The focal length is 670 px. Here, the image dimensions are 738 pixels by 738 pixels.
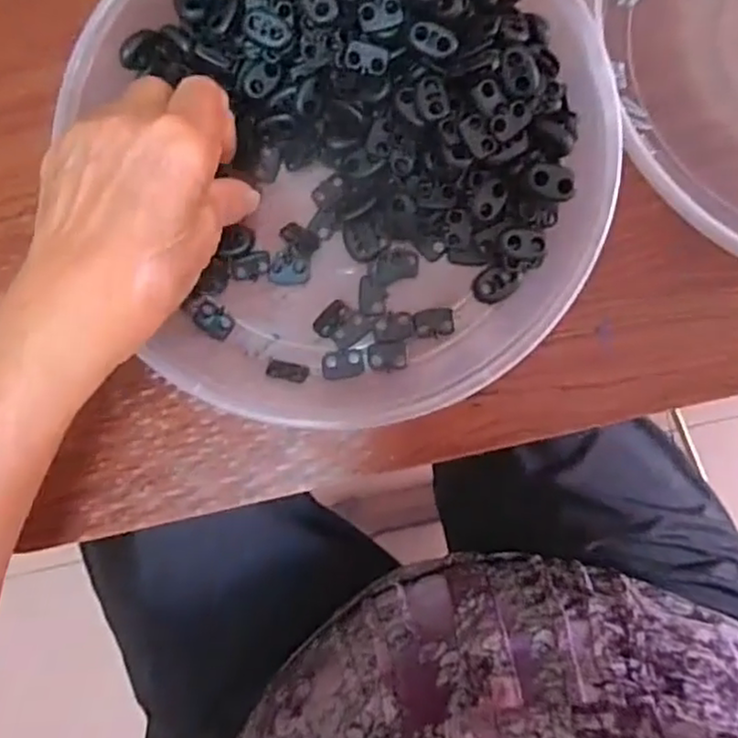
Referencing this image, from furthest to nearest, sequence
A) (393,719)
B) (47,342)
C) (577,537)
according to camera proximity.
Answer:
1. (577,537)
2. (393,719)
3. (47,342)

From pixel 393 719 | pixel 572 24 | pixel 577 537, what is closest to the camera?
pixel 572 24

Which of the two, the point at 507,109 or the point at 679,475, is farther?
the point at 679,475

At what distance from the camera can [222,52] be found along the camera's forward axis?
280 mm

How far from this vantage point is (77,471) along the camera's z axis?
319mm

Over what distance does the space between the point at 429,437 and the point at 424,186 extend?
10.9cm

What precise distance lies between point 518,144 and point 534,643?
224 mm

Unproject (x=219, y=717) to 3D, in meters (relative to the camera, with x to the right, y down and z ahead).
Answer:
(-0.086, 0.195, 0.417)

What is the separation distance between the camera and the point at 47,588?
0.60 meters

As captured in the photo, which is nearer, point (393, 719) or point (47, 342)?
point (47, 342)

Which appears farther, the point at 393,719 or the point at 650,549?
the point at 650,549

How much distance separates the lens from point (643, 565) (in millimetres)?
386

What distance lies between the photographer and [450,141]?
10.49 inches

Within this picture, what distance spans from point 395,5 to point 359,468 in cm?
19.7

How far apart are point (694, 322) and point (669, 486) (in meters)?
0.14

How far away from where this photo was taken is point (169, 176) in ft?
0.72

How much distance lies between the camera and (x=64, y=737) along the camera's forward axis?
0.59m

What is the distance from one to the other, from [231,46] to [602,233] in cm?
17.7

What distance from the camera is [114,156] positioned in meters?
0.22

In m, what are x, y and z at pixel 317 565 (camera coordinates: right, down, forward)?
(-0.033, 0.119, 0.445)

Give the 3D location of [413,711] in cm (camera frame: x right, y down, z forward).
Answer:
(1.9, 14.7, 32.1)

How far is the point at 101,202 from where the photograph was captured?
221 mm

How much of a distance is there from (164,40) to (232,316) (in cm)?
13.1
